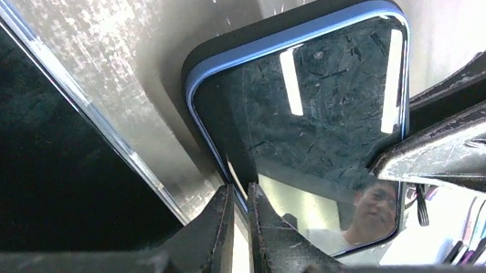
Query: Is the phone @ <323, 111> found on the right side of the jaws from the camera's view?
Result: yes
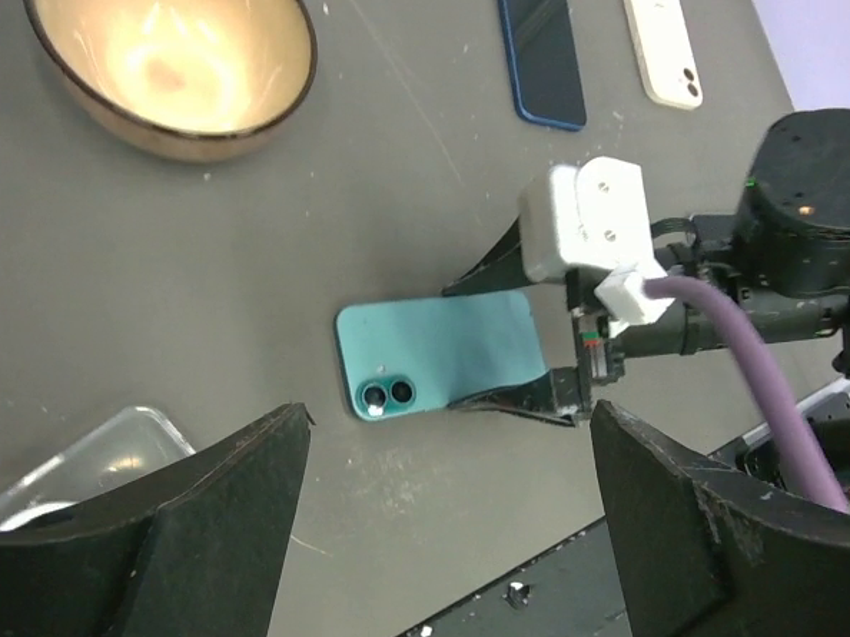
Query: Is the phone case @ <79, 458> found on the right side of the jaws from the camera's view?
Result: no
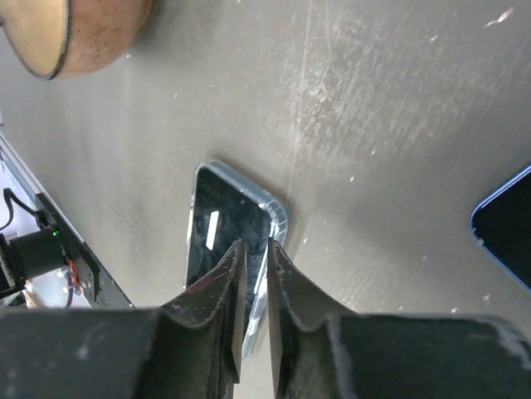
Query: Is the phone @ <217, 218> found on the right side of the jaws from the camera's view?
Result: no
